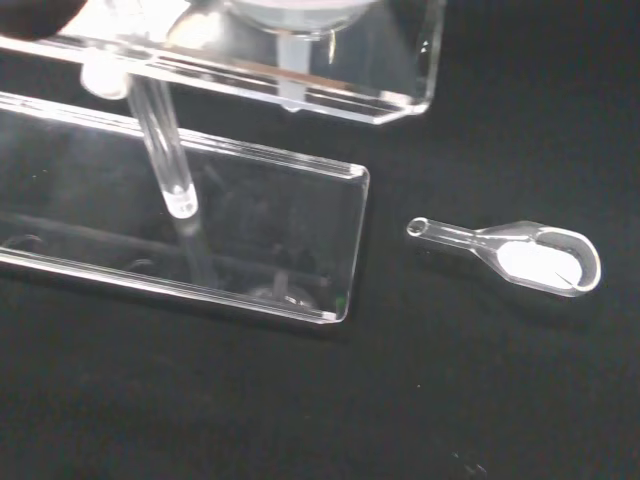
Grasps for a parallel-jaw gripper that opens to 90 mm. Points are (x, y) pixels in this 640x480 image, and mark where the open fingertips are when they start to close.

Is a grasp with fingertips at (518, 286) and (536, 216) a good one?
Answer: Yes

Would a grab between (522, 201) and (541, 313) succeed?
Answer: Yes

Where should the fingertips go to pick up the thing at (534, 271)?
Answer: [[522, 301], [542, 205]]

